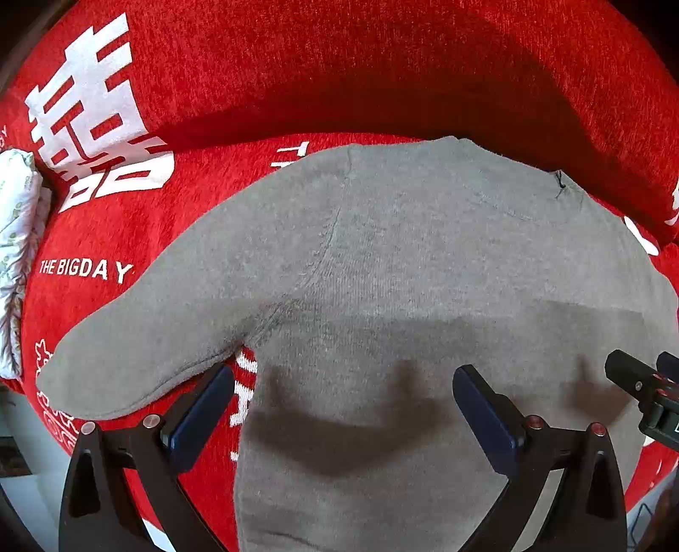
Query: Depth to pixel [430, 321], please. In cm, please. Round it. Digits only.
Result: 15
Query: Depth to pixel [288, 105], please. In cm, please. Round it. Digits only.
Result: 21
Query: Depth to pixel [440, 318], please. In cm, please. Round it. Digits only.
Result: 15
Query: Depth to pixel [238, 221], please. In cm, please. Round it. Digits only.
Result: 20
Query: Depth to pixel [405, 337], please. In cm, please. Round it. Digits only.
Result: 15
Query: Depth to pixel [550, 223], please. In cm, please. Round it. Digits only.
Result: 18
